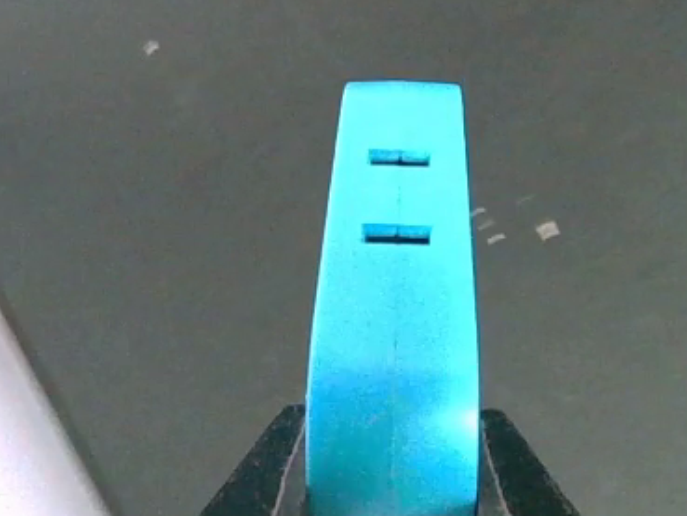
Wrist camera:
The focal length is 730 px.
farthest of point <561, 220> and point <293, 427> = point <561, 220>
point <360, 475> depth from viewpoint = 77 millimeters
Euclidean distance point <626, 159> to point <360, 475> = 205 millimeters
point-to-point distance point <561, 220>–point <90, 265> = 266 millimeters
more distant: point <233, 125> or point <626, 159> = point <233, 125>
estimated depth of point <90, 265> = 414 millimeters
